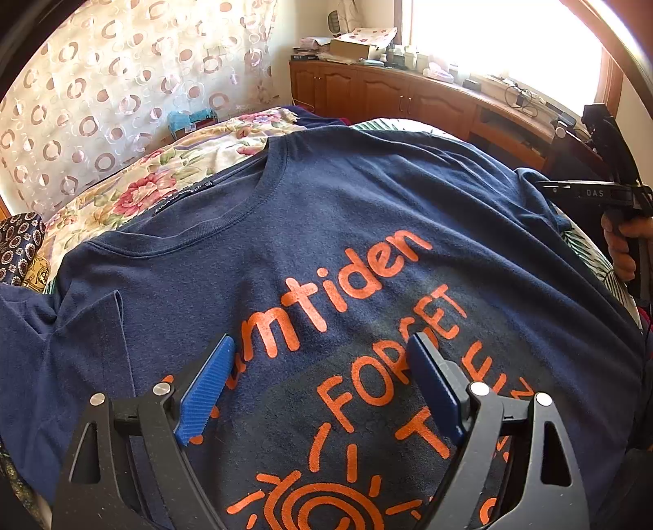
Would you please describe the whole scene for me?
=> A navy T-shirt with orange lettering and a sun-like design is spread out on a bed with floral bedding, with two black gripper jaws with blue pads in front of it. Behind the bed are a patterned curtain, a low wooden cabinet with items on top and a bright window. At the right edge, a hand is holding a black device.
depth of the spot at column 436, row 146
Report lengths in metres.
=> about 0.222m
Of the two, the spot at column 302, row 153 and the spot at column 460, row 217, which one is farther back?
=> the spot at column 302, row 153
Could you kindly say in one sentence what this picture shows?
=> A black gripper with blue pads is poised over a navy T-shirt with orange print laid out on a bed in a sunlit room.
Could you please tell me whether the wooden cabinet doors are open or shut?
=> They are shut.
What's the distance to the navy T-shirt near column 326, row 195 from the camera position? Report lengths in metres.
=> about 0.180m
